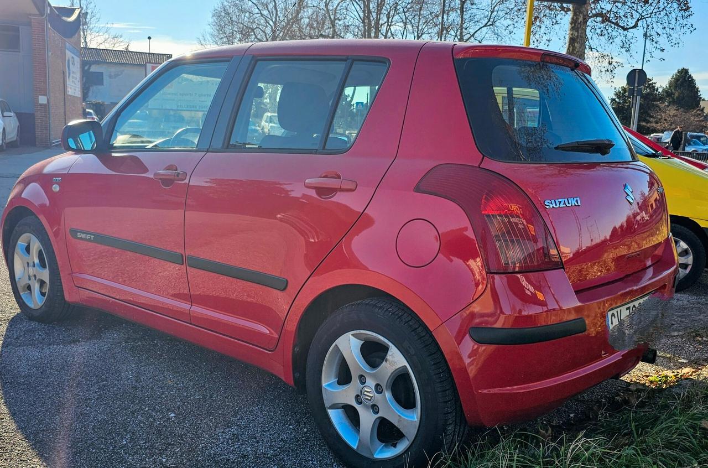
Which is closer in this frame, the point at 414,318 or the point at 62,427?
the point at 414,318

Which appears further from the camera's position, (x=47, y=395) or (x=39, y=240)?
(x=39, y=240)

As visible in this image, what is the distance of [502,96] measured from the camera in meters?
2.54

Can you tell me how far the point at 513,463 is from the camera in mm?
2348

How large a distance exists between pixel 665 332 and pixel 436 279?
131 centimetres

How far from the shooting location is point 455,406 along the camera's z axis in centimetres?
235

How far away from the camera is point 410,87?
2641mm

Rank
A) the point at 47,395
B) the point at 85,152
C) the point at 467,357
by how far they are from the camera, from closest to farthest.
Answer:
the point at 467,357, the point at 47,395, the point at 85,152

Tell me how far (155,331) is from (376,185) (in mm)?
2429

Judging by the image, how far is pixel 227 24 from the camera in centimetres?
3969

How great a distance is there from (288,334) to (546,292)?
45.9 inches

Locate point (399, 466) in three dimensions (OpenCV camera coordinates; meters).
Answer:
(0.18, 0.91, 2.46)

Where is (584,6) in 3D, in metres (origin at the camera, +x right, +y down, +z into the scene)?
(5.46, -5.38, 14.91)

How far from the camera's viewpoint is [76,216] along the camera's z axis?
3910 millimetres

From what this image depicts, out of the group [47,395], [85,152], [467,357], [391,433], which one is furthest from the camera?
[85,152]

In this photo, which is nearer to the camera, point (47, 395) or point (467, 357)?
point (467, 357)

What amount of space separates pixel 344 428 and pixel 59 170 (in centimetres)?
263

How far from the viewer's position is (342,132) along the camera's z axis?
2799mm

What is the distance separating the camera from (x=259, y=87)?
10.6 ft

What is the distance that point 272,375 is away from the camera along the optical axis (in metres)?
3.66

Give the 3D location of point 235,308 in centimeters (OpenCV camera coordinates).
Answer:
(-58, 37, 307)

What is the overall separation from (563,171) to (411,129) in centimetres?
63

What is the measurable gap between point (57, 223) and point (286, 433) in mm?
2171
